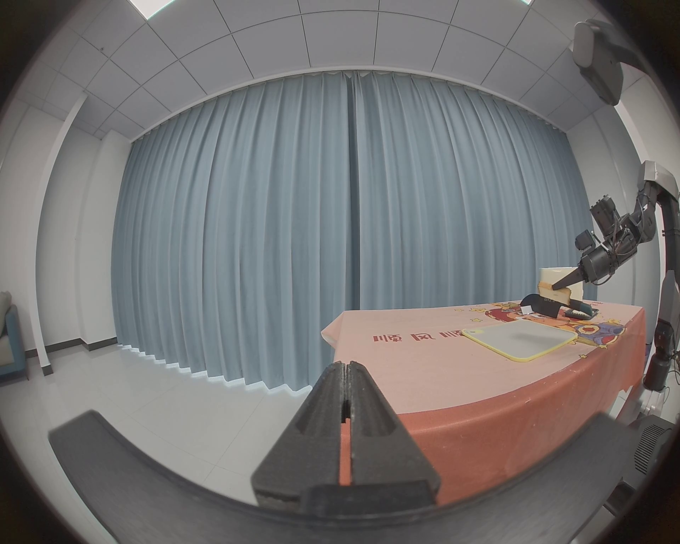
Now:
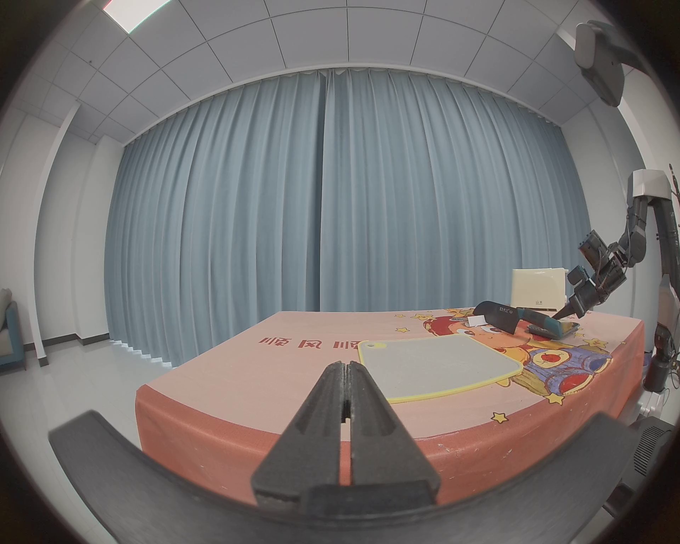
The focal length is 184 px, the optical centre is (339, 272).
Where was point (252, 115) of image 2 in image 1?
[278, 112]
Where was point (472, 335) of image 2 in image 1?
[530, 320]
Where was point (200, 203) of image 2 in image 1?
[224, 200]
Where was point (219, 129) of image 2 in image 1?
[241, 125]
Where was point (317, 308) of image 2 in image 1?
[355, 308]
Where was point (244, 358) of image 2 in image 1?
[385, 357]
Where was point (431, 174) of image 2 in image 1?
[457, 178]
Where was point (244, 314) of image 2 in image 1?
[276, 316]
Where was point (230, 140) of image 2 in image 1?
[255, 136]
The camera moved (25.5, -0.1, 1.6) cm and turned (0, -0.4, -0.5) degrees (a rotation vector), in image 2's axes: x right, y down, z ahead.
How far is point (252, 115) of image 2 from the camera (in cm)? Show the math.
In image 1: (278, 112)
Lens distortion: too large to triangulate
Depth by eye ≈ 119.0 cm
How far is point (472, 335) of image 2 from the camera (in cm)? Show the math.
In image 1: (530, 320)
Lens distortion: too large to triangulate
Depth by eye ≈ 35.9 cm
